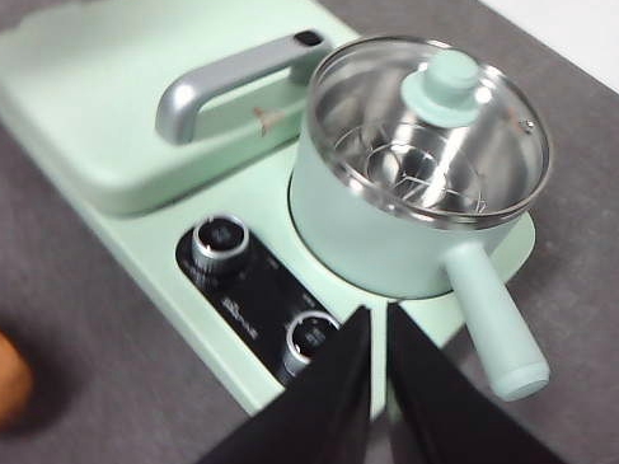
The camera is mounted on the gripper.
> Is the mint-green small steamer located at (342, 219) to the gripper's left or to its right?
left
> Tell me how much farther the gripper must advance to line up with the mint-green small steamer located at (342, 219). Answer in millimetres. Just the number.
199
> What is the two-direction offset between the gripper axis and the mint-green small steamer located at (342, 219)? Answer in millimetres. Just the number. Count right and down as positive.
-20, 66
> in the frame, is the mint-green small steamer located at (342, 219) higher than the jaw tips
yes
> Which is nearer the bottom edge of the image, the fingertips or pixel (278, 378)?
pixel (278, 378)
